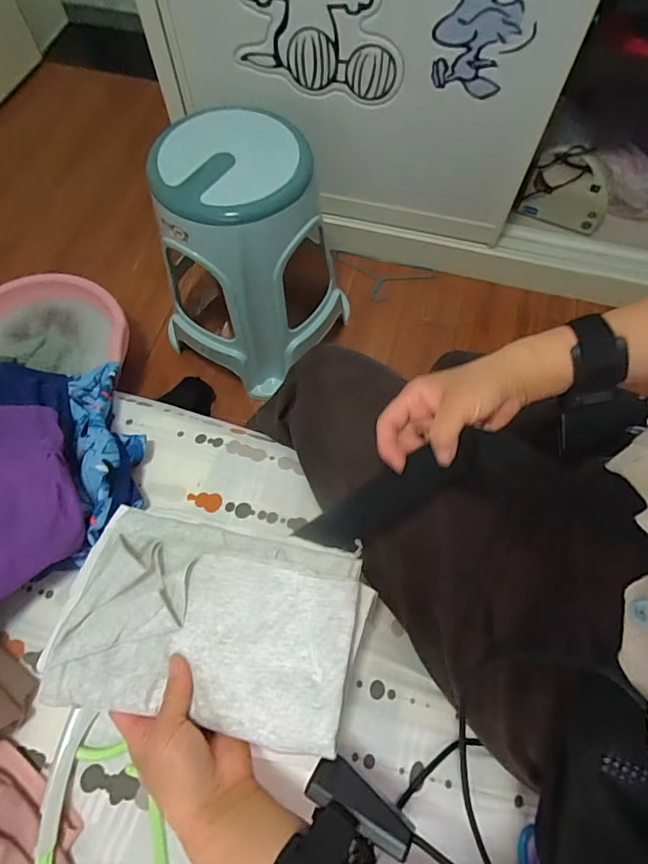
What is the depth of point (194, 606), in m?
0.323
